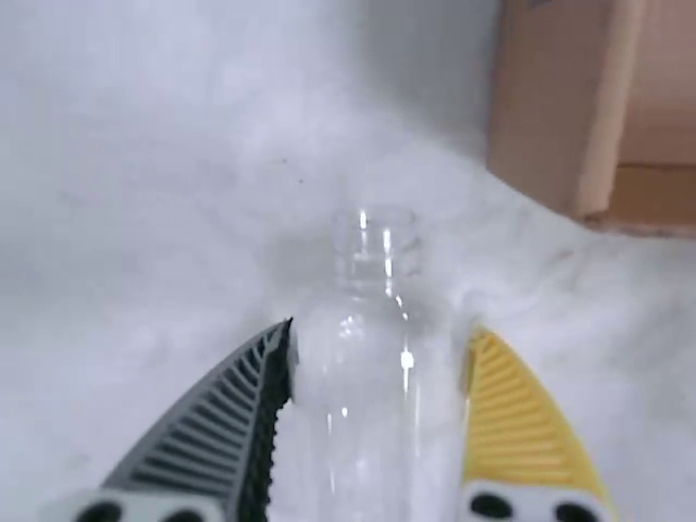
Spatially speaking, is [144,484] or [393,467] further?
[393,467]

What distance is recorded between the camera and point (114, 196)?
0.415 ft

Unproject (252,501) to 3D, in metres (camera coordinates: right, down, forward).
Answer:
(-0.016, 0.039, 0.081)

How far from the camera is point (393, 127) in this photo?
0.398 feet

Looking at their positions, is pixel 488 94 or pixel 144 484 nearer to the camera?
pixel 144 484

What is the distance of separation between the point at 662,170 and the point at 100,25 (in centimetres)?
13.7

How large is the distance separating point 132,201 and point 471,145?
88 mm

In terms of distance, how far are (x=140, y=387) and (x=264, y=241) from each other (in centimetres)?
5.8

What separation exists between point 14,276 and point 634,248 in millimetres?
166

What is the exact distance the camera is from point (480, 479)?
82 millimetres

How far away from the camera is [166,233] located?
12.9 centimetres

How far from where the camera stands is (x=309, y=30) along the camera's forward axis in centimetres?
11.5

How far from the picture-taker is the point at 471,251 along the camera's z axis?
131 mm

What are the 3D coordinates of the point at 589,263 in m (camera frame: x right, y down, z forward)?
(0.064, 0.000, 0.132)

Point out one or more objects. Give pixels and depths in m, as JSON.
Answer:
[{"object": "open bottle", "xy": [370, 413], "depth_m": 0.139}]

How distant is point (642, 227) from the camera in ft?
0.238

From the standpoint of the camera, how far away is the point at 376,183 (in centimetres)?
12.5
